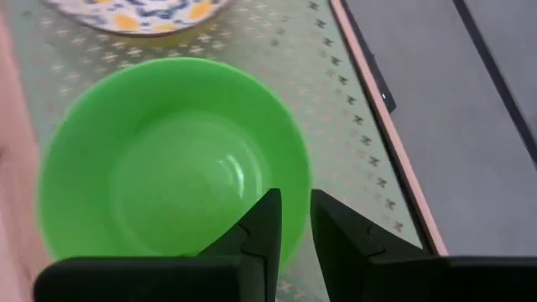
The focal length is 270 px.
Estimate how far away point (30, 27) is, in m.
0.306
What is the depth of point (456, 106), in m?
1.167
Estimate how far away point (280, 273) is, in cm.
17.0
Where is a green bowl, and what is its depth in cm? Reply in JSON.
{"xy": [178, 142], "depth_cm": 15.2}
